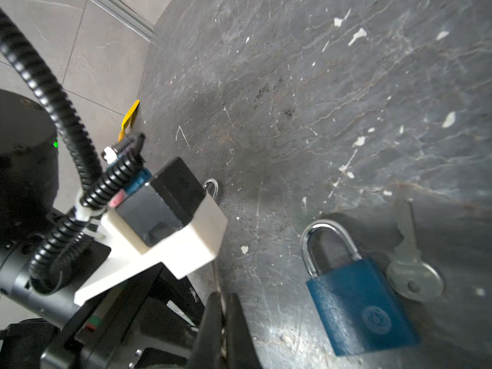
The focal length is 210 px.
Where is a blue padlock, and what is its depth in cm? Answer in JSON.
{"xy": [366, 323], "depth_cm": 9.5}
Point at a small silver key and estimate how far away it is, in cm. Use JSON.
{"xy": [415, 281], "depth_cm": 9.6}
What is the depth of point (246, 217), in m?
0.18
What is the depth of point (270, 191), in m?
0.17
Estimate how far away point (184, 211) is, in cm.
8.9
